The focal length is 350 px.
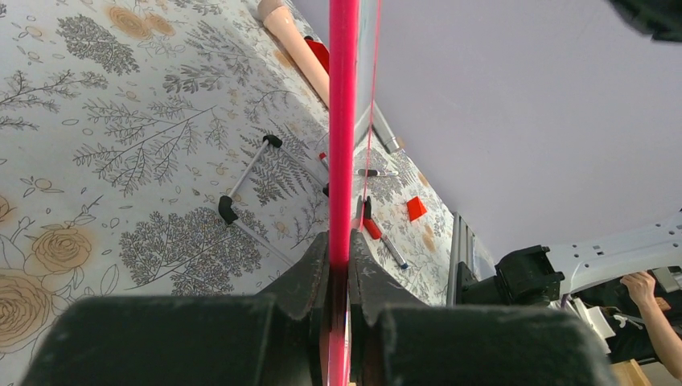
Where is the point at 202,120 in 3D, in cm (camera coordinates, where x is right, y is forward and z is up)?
(-14.0, 34.4, 7.6)

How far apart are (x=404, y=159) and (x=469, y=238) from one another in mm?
250

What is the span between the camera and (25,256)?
0.184 meters

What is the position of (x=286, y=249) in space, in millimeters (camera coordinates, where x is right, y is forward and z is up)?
(-55, 339, -52)

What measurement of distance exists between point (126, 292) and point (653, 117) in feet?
2.966

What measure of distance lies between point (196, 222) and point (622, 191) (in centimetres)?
86.3

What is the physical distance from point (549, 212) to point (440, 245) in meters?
0.335

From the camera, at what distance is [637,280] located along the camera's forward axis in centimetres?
102.0

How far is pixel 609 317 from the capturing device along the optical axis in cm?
134.1

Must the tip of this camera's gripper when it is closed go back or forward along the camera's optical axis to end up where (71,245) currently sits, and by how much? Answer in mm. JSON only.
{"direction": "forward", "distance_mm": 53}

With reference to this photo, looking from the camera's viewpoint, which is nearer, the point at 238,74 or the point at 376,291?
the point at 376,291

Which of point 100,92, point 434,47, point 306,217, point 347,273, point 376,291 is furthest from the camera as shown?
point 434,47

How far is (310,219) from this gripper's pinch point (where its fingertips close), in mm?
248

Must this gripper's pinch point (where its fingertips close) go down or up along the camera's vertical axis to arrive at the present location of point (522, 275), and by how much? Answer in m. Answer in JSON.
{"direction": "down", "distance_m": 0.100}

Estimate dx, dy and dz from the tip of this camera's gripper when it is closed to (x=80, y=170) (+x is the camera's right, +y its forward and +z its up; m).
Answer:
(-0.173, 0.080, 0.037)

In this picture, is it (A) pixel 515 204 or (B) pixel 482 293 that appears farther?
(A) pixel 515 204

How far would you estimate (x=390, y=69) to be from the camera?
0.787 metres

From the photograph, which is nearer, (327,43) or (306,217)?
(306,217)

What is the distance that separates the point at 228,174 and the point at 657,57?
0.797 metres

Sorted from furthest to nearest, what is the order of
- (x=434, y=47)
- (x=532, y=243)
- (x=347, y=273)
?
1. (x=532, y=243)
2. (x=434, y=47)
3. (x=347, y=273)

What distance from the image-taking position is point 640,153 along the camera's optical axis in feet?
2.315

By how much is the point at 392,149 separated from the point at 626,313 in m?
1.301

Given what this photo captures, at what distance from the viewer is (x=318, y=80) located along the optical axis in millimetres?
586

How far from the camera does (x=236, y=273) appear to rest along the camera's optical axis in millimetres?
280

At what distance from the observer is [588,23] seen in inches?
25.60

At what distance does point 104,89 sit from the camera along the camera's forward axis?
27.6 cm

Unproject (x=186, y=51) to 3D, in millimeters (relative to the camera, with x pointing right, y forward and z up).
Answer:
(-174, 384, 162)
